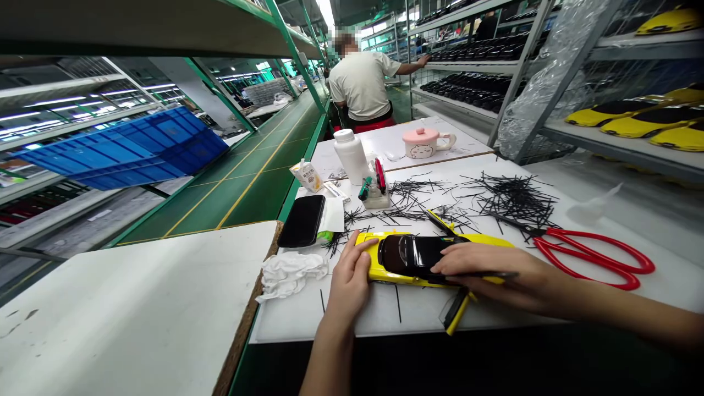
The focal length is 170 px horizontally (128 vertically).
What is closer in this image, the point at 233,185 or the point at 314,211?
the point at 314,211

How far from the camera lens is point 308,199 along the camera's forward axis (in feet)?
1.437

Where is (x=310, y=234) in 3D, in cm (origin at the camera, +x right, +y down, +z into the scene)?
(-9.8, 9.8, 35.0)

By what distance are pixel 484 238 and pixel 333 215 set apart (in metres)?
0.273

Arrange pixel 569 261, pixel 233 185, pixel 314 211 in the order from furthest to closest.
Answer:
pixel 233 185 > pixel 314 211 > pixel 569 261

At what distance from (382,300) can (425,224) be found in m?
0.183

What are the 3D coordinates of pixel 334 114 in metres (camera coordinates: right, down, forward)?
(-0.247, -1.127, 1.781)

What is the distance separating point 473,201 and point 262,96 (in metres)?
3.330

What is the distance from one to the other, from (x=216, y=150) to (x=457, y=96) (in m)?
1.756

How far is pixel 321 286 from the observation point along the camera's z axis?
29.3cm

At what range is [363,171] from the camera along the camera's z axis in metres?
0.453

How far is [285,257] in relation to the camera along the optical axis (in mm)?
331

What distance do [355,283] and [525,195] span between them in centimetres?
38.9

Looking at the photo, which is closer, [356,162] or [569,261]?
[569,261]

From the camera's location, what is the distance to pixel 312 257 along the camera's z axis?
31.2 cm

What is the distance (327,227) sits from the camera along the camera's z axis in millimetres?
356

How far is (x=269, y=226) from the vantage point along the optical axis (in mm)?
432

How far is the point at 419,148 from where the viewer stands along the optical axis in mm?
523

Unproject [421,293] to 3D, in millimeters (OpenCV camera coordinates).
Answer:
(90, 183, 252)

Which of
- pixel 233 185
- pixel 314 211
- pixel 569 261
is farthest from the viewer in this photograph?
pixel 233 185

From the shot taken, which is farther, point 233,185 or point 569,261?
point 233,185

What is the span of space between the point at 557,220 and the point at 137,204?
308.2cm

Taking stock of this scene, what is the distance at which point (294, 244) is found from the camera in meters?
0.344
